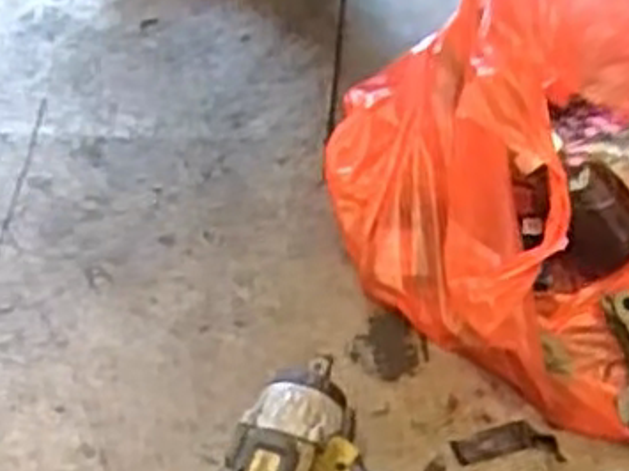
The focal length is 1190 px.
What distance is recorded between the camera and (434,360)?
2.519 feet

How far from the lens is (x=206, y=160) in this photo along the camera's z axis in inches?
34.33

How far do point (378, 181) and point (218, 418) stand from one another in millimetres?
190

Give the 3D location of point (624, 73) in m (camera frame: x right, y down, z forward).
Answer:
(0.208, -0.109, 0.796)

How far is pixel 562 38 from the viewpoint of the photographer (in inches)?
31.18

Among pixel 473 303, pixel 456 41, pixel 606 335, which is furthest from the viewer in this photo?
pixel 456 41

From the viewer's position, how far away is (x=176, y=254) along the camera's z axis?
0.832 meters

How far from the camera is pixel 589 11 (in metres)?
0.794

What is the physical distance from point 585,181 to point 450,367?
14.6 centimetres

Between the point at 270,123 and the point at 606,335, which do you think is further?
the point at 270,123

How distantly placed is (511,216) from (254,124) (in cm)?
21.7

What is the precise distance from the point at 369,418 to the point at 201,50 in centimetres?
34.2

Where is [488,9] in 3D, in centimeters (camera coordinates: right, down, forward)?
(11.5, -14.9, 78.2)

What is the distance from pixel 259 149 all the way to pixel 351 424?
0.250 m

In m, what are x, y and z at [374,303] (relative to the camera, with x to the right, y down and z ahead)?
(0.039, 0.045, 0.780)

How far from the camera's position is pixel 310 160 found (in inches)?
33.66

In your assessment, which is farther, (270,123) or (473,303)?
(270,123)

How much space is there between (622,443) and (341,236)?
0.227 m

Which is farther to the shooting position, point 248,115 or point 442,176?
point 248,115

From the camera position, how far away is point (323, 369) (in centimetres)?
72.0

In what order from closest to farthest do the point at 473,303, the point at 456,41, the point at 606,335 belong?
the point at 473,303 → the point at 606,335 → the point at 456,41

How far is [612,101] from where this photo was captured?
0.799 meters

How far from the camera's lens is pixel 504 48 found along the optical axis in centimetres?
73.1
